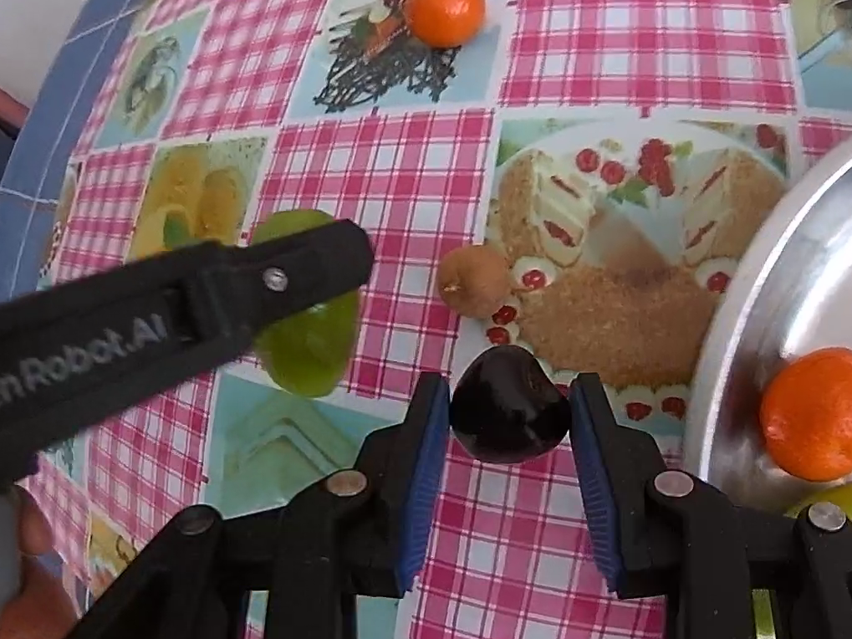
> Does the small brown fruit @ 472,275 appear to the left or to the right of the green apple @ 305,350 in the frame?
Right.
> To put the green apple @ 305,350 where the dark cherry @ 509,415 is, should it go right or left in the photo?
Right.
> To head to the dark cherry @ 509,415, should the small brown fruit @ 472,275 move down or up in the image?
Down.
> Thinking about the dark cherry @ 509,415, would the small brown fruit @ 472,275 need to go farther away from the camera or closer to the camera to end up in the same spot?
Closer.
> With the gripper camera view in mind, would the small brown fruit @ 472,275 be wider than 5.3 centimeters? (Y/N)
N.
